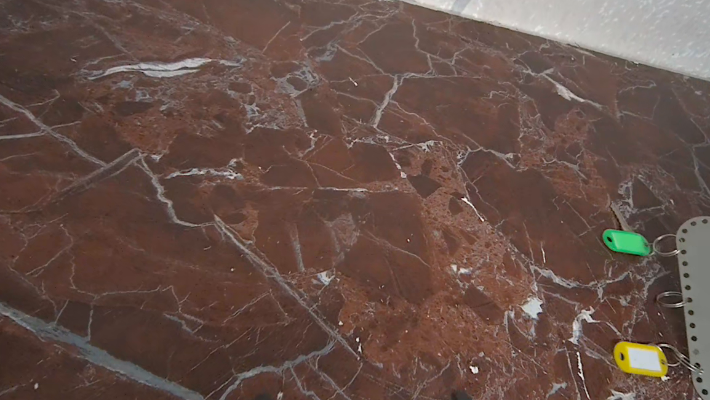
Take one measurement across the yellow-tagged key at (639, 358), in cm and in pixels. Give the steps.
Actual size ~ 4.6 cm
Opposite edges: (613, 355), (667, 363)
Size in pixels = sqrt((667 - 613)**2 + (363 - 355)**2) = 55 px
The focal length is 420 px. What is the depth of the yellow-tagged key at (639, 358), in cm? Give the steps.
Depth = focal length * actual size / size in pixels = 420 * 4.6 / 55 = 35.1 cm
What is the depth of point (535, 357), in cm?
31.8
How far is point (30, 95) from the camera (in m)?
0.320
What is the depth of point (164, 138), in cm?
33.3
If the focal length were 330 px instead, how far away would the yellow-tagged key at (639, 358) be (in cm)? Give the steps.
Depth = focal length * actual size / size in pixels = 330 * 4.6 / 55 = 27.6 cm
